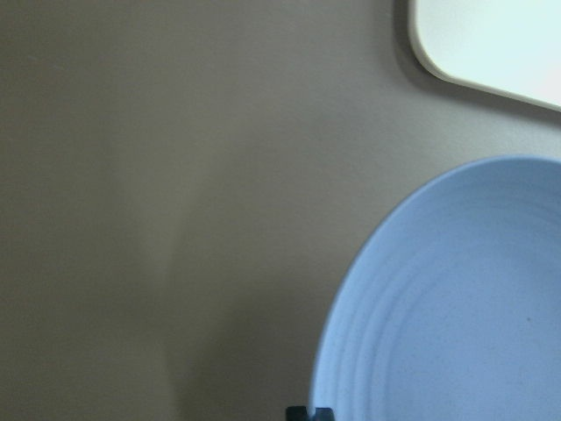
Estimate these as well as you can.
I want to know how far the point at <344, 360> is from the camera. Roughly 0.165 m.
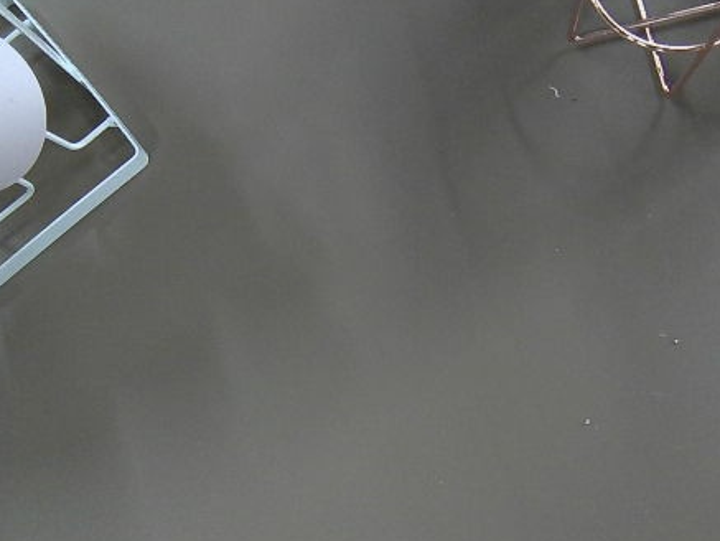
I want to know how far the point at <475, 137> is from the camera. Roughly 0.418 m.
